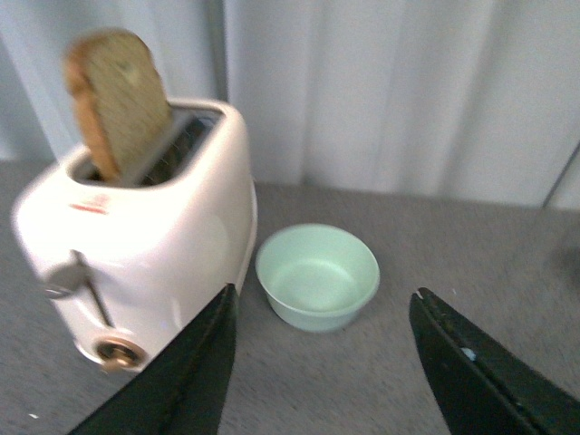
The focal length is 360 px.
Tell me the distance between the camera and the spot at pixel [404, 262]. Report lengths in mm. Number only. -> 435
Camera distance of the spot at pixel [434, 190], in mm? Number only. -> 538
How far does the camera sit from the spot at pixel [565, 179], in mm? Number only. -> 502
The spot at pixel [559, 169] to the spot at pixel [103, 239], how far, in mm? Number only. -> 560
